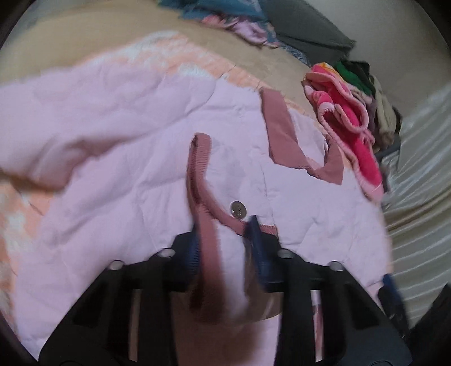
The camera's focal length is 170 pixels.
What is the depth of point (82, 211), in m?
0.091
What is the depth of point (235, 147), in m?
0.198
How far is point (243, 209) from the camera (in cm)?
13.1
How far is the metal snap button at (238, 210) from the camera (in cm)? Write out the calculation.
True size ≈ 1.5 cm
Edges: (233, 201), (243, 218)
Size in the image = √((243 − 233)² + (218 − 201)²) = 20 px
Distance = focal length × true size ÷ size in the image = 170 × 1.5 ÷ 20 = 12.8 cm
